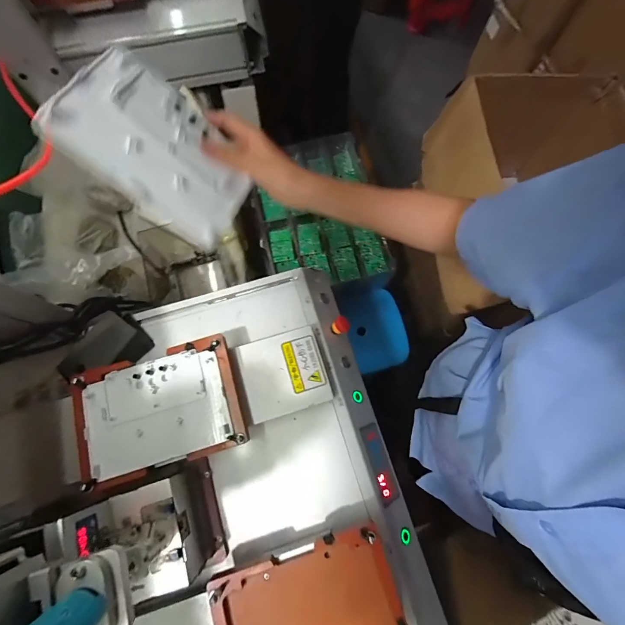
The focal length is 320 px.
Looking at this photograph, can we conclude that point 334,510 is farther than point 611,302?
Yes

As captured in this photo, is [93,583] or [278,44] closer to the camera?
[93,583]

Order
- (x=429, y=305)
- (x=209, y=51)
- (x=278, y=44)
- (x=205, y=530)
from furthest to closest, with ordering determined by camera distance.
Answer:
(x=278, y=44) → (x=429, y=305) → (x=209, y=51) → (x=205, y=530)

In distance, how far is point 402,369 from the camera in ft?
3.183

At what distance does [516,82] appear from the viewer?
0.804 m

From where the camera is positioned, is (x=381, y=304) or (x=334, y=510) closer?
(x=334, y=510)

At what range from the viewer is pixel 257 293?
0.553 metres

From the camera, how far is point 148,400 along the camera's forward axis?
1.452 feet

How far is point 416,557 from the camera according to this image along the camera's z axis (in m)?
0.466

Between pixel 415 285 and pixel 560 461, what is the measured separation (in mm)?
943

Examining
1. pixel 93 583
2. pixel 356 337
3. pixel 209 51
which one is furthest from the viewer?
pixel 356 337

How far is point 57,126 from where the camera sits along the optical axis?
0.307 meters

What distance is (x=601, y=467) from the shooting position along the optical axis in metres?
0.201

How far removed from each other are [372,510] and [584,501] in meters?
0.308

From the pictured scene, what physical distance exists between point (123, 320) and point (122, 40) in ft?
1.965

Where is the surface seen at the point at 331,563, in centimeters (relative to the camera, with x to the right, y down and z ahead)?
(2.5, 31.6, 39.4)

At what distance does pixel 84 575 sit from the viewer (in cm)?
23.5

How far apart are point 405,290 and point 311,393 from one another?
0.770m

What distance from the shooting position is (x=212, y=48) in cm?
74.4

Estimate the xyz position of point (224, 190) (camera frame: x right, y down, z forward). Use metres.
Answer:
(-0.111, -0.154, 0.409)

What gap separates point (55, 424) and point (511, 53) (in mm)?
2033

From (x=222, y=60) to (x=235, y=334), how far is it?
0.681m

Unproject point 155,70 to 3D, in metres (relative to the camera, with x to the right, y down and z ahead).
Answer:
(-0.356, -0.547, 0.744)
